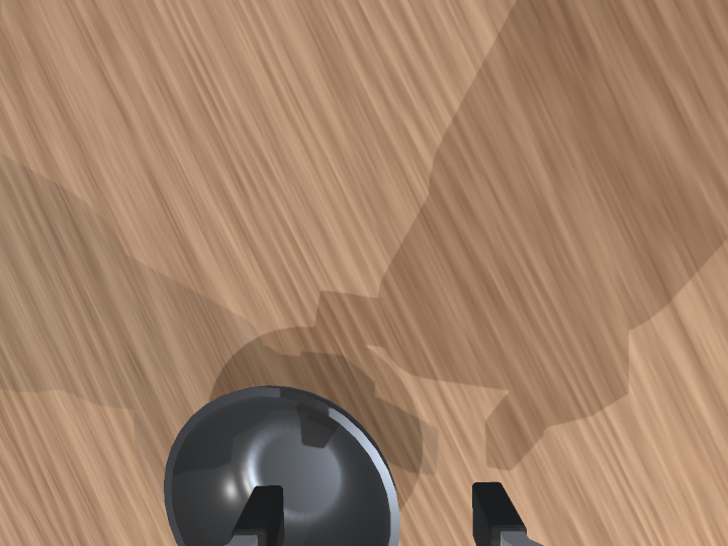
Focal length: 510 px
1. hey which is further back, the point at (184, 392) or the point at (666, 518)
point at (184, 392)
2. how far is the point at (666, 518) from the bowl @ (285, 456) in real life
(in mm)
134
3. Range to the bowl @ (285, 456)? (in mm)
195
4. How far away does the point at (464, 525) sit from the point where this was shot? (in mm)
186
